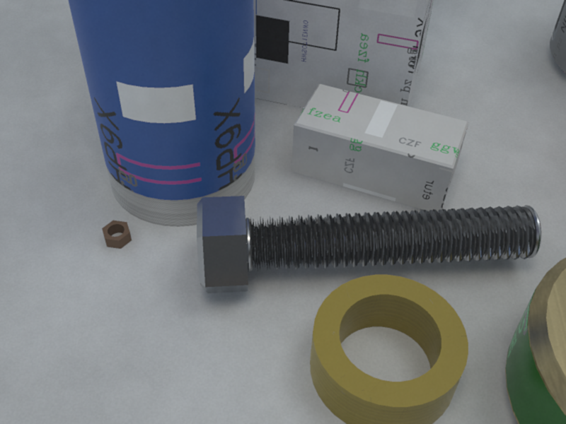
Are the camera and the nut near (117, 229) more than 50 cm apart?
No
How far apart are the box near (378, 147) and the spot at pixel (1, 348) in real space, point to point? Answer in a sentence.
In the real scene, the box near (378, 147) and the spot at pixel (1, 348) are separated by 15 cm, point to point.
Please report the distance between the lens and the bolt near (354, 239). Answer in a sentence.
The bolt near (354, 239) appears at a camera distance of 24 cm.
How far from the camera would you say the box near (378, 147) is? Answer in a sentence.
The box near (378, 147) has a depth from the camera of 26 cm.
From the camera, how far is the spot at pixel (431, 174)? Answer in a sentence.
The estimated depth of the spot at pixel (431, 174) from the camera is 26 cm.
